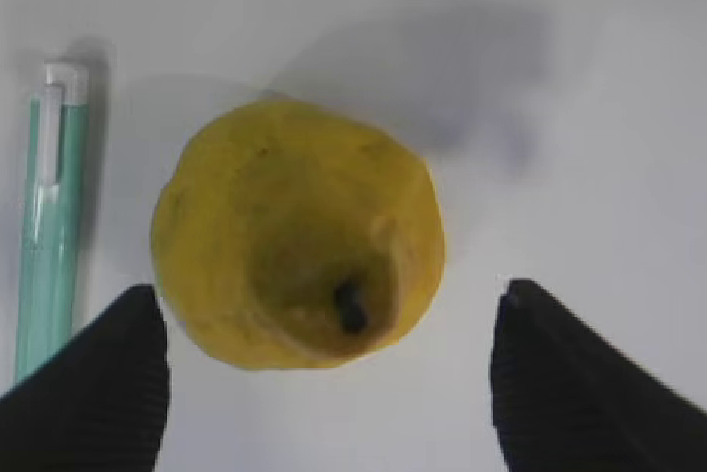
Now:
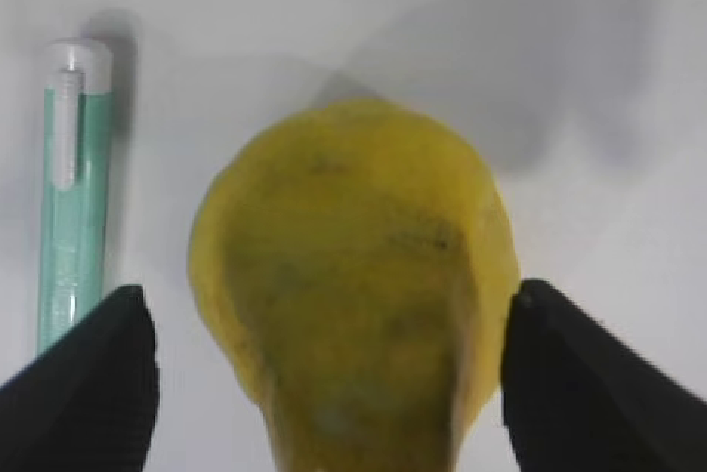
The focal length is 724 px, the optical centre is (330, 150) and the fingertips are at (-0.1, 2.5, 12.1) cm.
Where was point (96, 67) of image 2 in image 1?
[75, 82]
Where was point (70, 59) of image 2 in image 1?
[50, 78]
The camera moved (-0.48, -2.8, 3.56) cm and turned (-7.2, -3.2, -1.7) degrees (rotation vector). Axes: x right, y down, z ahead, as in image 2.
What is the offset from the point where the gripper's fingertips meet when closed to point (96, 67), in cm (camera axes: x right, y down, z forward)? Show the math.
In image 1: (75, 82)
Lens distortion: small
With the camera's turn undone = (75, 82) rotated by (7.2, 3.2, 1.7) degrees = (118, -16)
Shift in y = -16 - 67 = -83 px
Pixels from centre = -16 - 150 = -166 px
Depth = (focal length × move down - pixels from centre × move ahead) / shift = (724 × (-2.8) - (-166) × 3.56) / (-83) = (-2027.2 - (-590.96)) / (-83) = -1436.24 / (-83) = 17.3 cm
Right of the camera = (x - centre x) × depth / focal length = (96 - 330) × 17.3 / 724 = -5.6 cm
Down from the camera = (y - centre y) × depth / focal length = (67 - 150) × 17.3 / 724 = -2.0 cm
From the fingertips = (right, down, depth) - fingertips = (-5.6, -2.0, 17.3) - (-0.1, 2.5, 12.1) = (-5.5, -4.5, 5.2) cm
If I closed now, would that point be between the fingertips? no
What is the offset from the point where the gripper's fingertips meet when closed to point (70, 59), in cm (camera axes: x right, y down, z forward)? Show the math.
In image 1: (50, 78)
Lens distortion: small
With the camera's turn undone = (50, 78) rotated by (7.2, 3.2, 1.7) degrees = (94, -21)
Shift in y = -21 - 59 = -80 px
Pixels from centre = -21 - 150 = -171 px
Depth = (focal length × move down - pixels from centre × move ahead) / shift = (724 × (-2.8) - (-171) × 3.56) / (-80) = (-2027.2 - (-608.76)) / (-80) = -1418.44 / (-80) = 17.7 cm
Right of the camera = (x - centre x) × depth / focal length = (70 - 330) × 17.7 / 724 = -6.4 cm
Down from the camera = (y - centre y) × depth / focal length = (59 - 150) × 17.7 / 724 = -2.2 cm
From the fingertips = (right, down, depth) - fingertips = (-6.4, -2.2, 17.7) - (-0.1, 2.5, 12.1) = (-6.3, -4.7, 5.6) cm
If I closed now, would that point be between the fingertips? no
